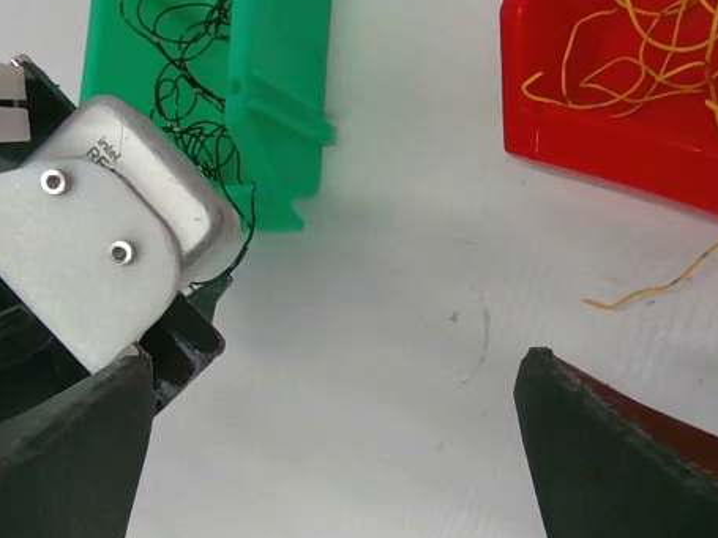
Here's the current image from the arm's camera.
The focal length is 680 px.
The camera sees the surface at 600,447 at a depth of 104 millimetres.
The surface at 646,198 lies at roughly 288 millimetres from the camera.
In terms of distance to the camera, between the surface at 171,33 and the surface at 354,499 the larger belongs to the surface at 171,33.
